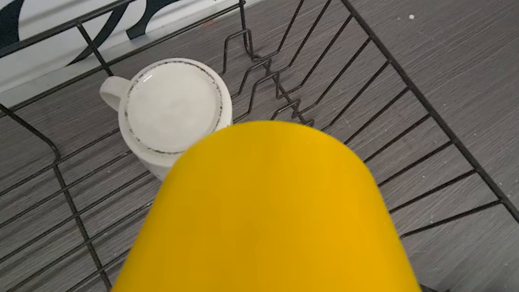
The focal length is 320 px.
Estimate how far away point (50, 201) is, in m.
0.302
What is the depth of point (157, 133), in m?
0.220
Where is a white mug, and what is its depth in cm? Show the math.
Pixel: (174, 114)
Edges: (123, 139), (210, 67)
Size in the image = sqrt((210 - 123)**2 + (139 - 67)**2) = 113 px
Physical size ~ 8.1 cm
Depth = focal length * physical size / size in the image = 320 * 8.1 / 113 = 22.9 cm
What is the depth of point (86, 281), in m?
0.277
